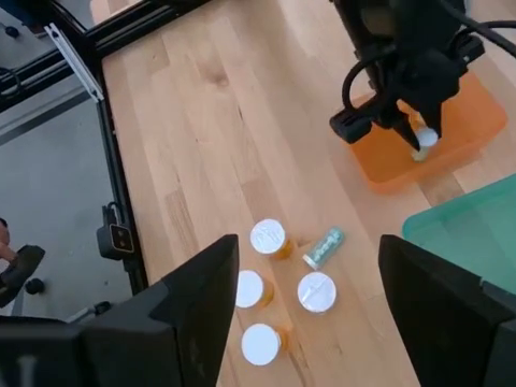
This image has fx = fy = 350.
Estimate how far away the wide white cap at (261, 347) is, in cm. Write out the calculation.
Physical span ≈ 4.4 cm
Endpoints: (261, 324), (261, 364)
Span in the image = 364 − 324 = 40 px
Distance = focal length × physical span ÷ span in the image = 350 × 4.4 ÷ 40 = 38.5 cm
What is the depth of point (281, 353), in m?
0.459
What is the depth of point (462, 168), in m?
0.481
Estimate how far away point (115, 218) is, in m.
0.566
